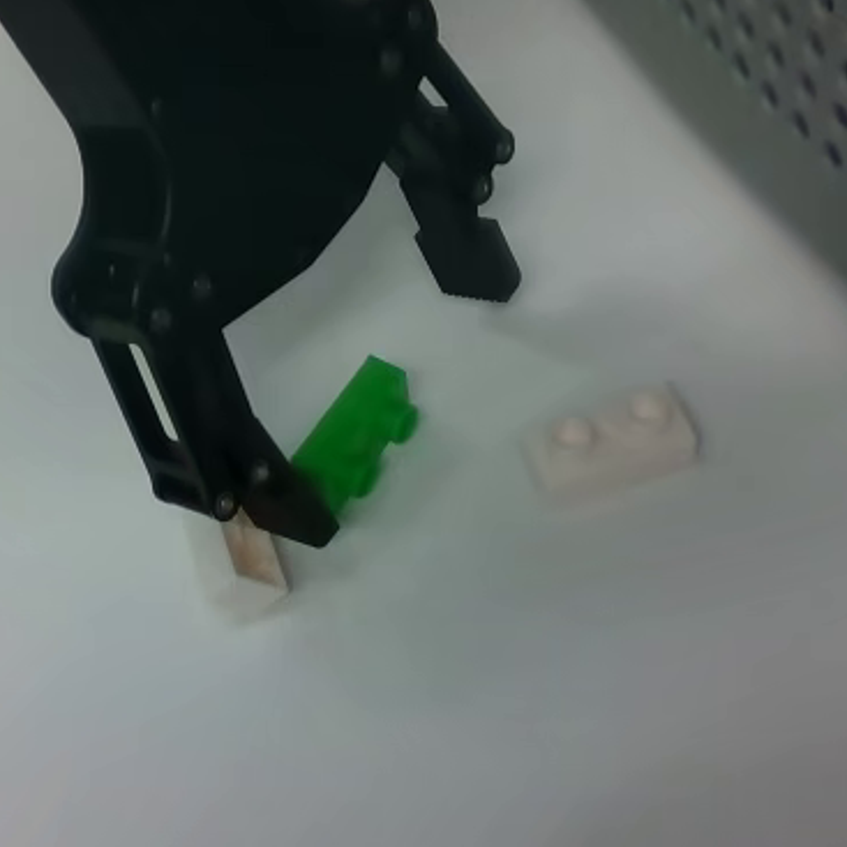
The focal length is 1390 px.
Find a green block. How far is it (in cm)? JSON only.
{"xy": [361, 435], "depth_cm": 29.1}
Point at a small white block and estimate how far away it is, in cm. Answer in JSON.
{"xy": [243, 575], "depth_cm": 29.4}
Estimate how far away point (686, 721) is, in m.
0.26
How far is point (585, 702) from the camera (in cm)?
26.4
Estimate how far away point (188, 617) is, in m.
0.29
